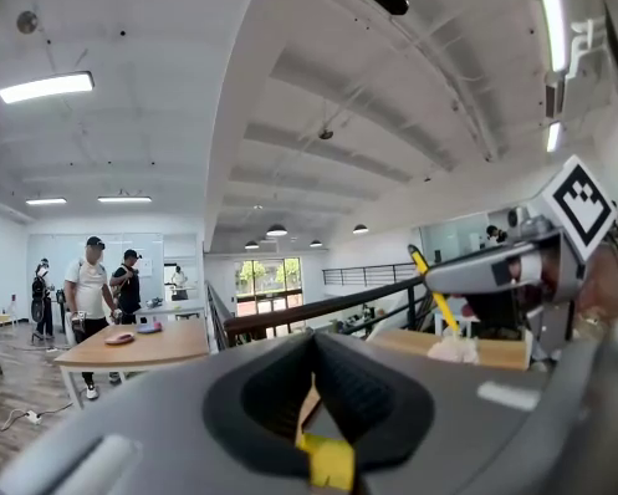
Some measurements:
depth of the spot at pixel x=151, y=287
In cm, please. Approximately 382.4cm
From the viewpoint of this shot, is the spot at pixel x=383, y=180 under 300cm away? No
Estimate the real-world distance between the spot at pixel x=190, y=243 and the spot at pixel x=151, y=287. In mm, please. Approximately 1649mm
